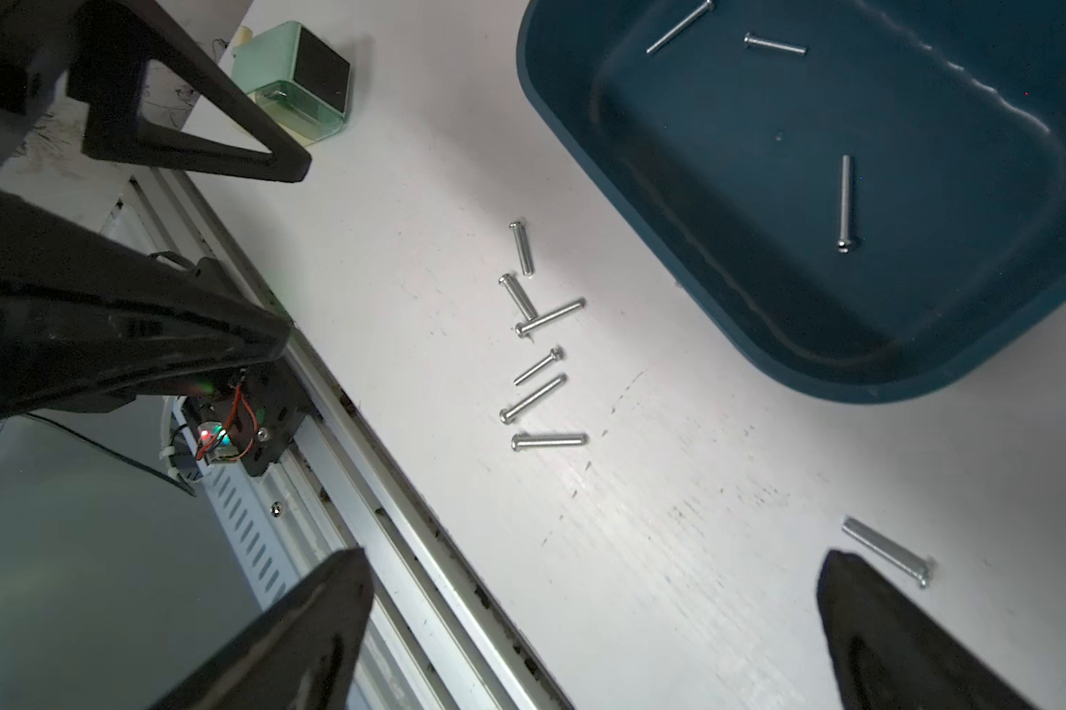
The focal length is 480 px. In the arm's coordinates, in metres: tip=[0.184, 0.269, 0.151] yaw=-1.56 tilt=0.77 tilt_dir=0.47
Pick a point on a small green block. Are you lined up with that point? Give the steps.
Small green block: pixel (295, 82)
Where the gripper would land if lowered vertically: (706, 486)
Offset right in the picture ≈ -0.278 m
Offset up in the picture ≈ 0.252 m
Picture right, in the arm's axes = (cos(yaw), sin(yaw)) = (cos(-1.56), sin(-1.56)) = (0.011, -1.000)
Picture up, in the arm's axes = (-sin(yaw), cos(yaw)) = (1.000, 0.011)
Move = offset right × picture right + offset up × picture up = -0.278 × (0.011, -1.000) + 0.252 × (1.000, 0.011) = (0.249, 0.281) m
Goal = tip + move = (0.184, 0.269) + (0.249, 0.281) = (0.433, 0.550) m
Length of the move = √(0.249² + 0.281²) = 0.375 m
Lined up (within 0.02 m)? 0.375 ≥ 0.02, so no
